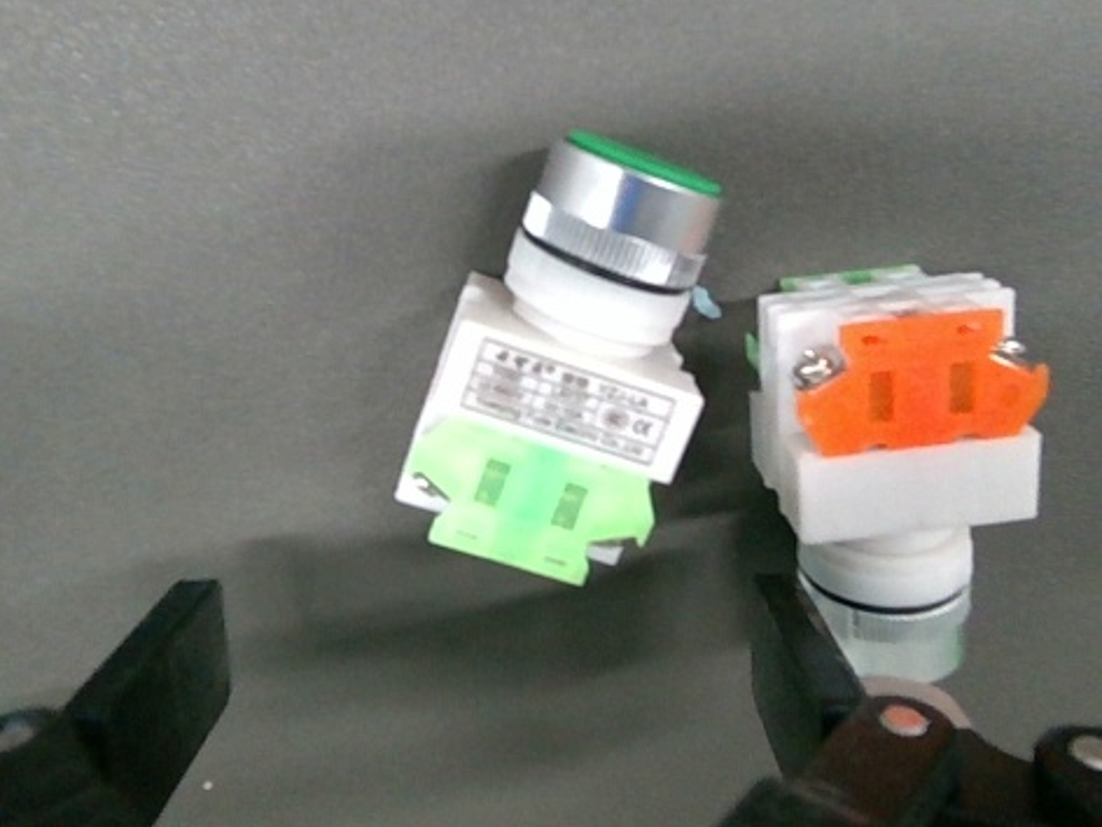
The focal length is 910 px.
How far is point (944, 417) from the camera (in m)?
0.13
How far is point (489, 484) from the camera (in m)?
0.13
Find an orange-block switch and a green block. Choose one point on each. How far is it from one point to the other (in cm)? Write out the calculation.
Orange-block switch: pixel (928, 377), depth ≈ 13.0 cm
Green block: pixel (528, 505), depth ≈ 13.5 cm
Offset in the image plane ≈ 6.1 cm
Depth offset = 13.5 − 13.0 = 0.5 cm
Total distance = √(offset in the image plane² + depth offset²) = √(6.1² + 0.5²) = 6.1 cm
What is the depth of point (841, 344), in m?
0.13
